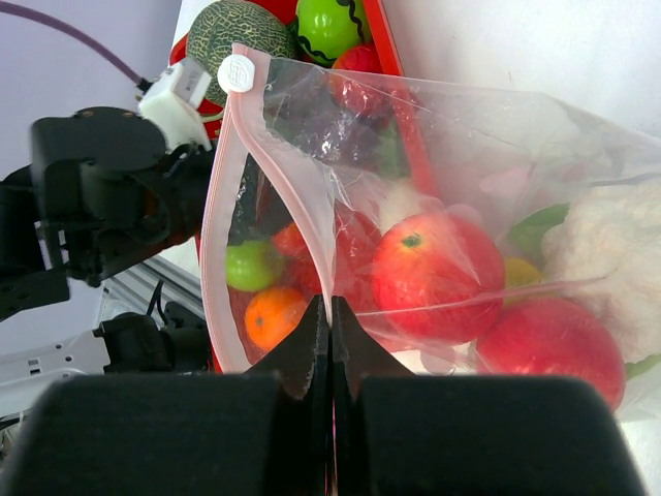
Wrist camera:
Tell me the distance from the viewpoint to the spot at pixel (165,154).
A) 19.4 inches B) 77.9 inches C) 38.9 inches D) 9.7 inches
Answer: D) 9.7 inches
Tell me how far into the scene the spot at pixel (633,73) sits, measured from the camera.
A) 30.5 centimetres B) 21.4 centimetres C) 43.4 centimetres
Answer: A) 30.5 centimetres
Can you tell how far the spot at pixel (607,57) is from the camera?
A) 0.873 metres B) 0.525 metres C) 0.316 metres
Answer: C) 0.316 metres
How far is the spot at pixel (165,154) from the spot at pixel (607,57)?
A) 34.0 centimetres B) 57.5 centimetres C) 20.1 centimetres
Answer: A) 34.0 centimetres
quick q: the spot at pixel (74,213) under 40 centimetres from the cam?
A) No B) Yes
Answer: B) Yes
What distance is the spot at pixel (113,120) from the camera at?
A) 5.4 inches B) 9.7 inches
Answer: B) 9.7 inches
